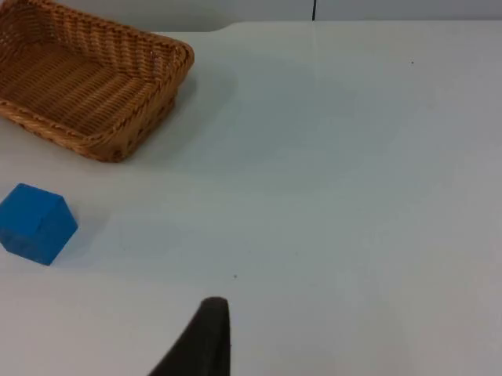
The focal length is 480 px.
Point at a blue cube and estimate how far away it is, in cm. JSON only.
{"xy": [35, 222], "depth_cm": 42.0}
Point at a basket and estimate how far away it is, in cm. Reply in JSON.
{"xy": [148, 117], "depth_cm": 52.6}
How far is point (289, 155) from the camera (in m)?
0.54
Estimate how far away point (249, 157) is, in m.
0.54
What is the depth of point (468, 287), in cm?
43.1
